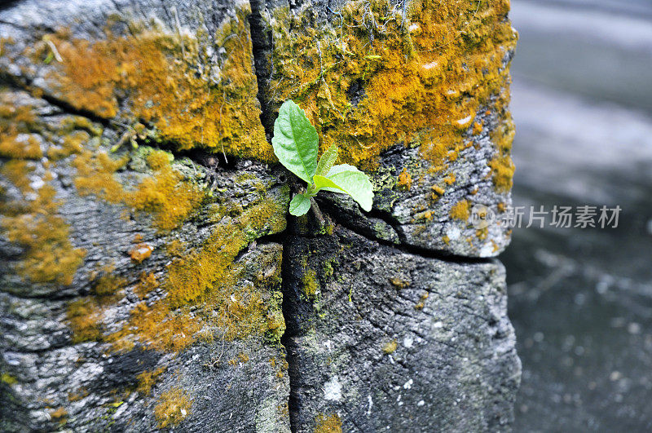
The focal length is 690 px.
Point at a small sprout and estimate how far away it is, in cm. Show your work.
Location: (307, 165)
Edges: (276, 118), (367, 211)
Size in the image = sqrt((367 - 276)^2 + (211 - 118)^2) = 130 px
Real size ≈ 5.0 cm
Depth = focal length * real size / size in the image = 690 * 5.0 / 130 = 26.5 cm
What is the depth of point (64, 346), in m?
0.239
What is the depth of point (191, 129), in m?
0.252
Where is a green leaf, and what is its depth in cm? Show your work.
Location: (296, 141)
Edges: (285, 101), (308, 183)
Size in the image = sqrt((308 - 285)^2 + (183 - 101)^2) = 85 px
Real size ≈ 3.3 cm
Depth = focal length * real size / size in the image = 690 * 3.3 / 85 = 26.8 cm
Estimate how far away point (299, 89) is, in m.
0.274
